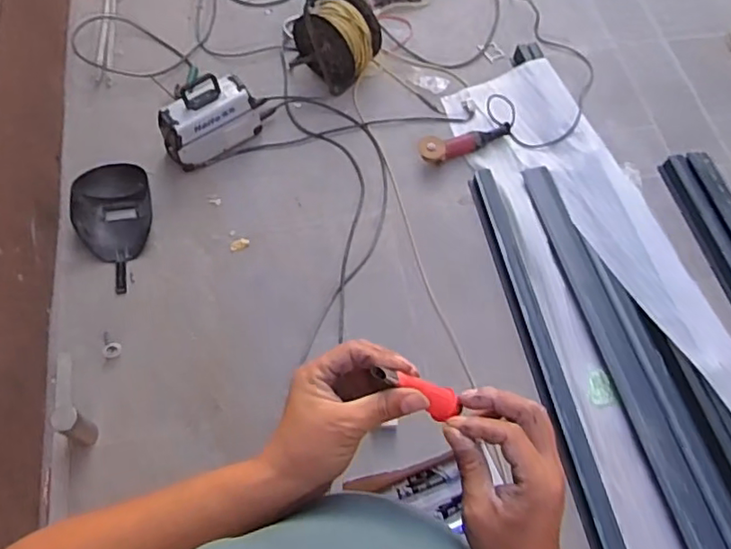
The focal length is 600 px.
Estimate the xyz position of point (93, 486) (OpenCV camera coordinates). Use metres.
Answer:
(-0.694, 0.539, 1.498)

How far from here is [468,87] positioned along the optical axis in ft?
7.058

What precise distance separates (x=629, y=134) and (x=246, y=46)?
1412 mm

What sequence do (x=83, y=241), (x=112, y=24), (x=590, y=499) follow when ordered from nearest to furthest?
(x=590, y=499)
(x=83, y=241)
(x=112, y=24)

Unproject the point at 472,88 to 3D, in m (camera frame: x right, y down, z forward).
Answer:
(0.375, -0.654, 2.144)

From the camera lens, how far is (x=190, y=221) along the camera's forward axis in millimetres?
1905

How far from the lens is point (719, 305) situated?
1839 millimetres

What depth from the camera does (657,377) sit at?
66.01 inches

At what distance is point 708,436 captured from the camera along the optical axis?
1.615 m

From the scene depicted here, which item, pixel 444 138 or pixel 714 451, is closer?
pixel 714 451

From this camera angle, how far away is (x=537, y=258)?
185.8cm

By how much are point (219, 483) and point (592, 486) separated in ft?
4.315

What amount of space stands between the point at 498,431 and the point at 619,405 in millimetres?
1361

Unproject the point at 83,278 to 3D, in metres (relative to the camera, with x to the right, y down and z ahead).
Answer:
(-0.850, 0.012, 1.769)

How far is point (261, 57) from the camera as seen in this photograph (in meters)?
2.220

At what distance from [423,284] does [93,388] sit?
98.1 centimetres

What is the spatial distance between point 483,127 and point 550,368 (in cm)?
87.8

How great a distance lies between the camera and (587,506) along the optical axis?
4.986 ft

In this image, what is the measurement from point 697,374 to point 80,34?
232.8cm

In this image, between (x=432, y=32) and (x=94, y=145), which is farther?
(x=432, y=32)

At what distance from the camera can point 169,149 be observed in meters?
1.913

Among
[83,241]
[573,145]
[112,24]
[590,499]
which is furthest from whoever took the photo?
[112,24]

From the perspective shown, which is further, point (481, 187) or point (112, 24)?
point (112, 24)
